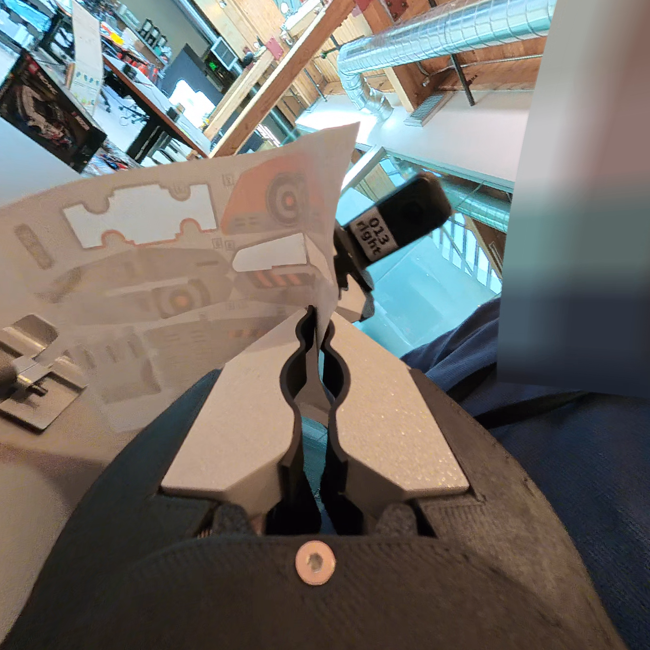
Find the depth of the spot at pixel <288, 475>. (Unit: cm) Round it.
7 cm.

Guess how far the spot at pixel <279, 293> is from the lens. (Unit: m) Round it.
0.13 m.

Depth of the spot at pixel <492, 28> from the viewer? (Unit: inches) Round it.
71 in.

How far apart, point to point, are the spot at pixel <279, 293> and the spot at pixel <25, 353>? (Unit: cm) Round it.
17 cm.

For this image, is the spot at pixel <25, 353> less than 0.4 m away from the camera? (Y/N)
Y.

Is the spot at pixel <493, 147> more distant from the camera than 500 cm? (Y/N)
N.

